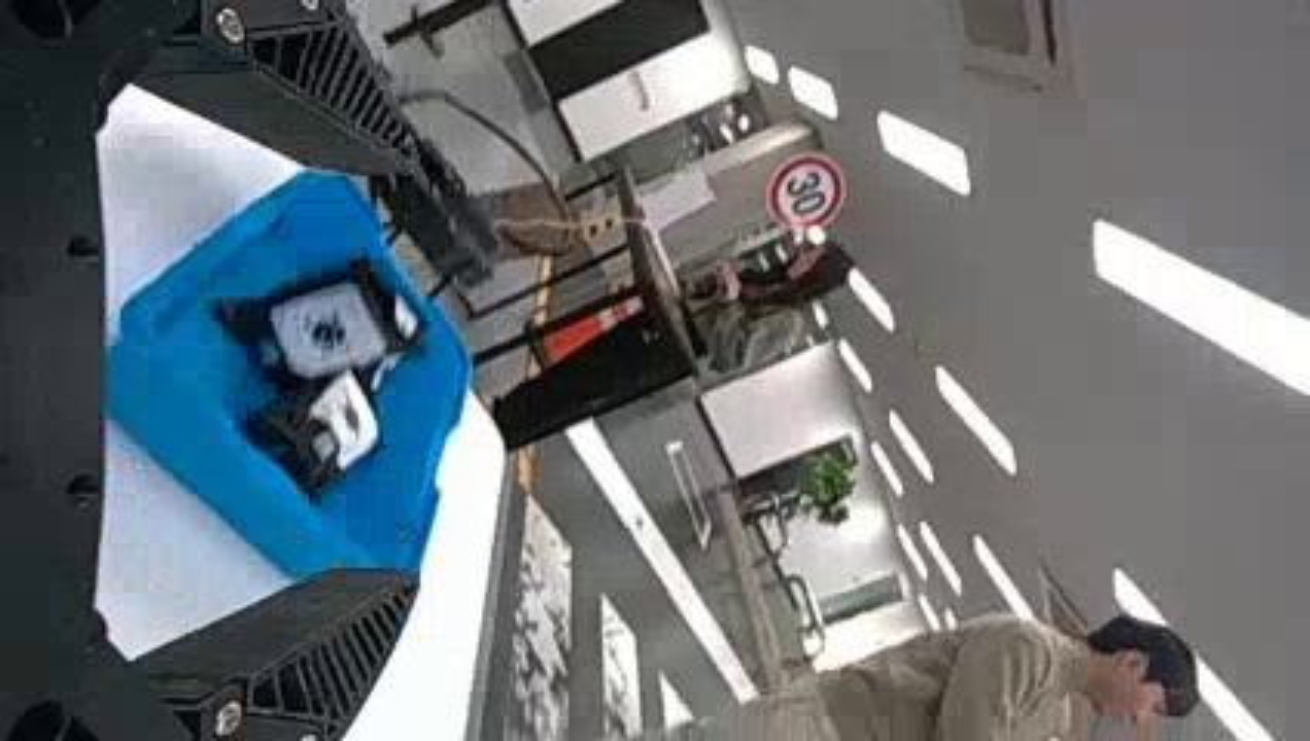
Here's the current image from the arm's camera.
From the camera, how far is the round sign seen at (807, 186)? 387.9cm.
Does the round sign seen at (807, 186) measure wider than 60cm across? No.
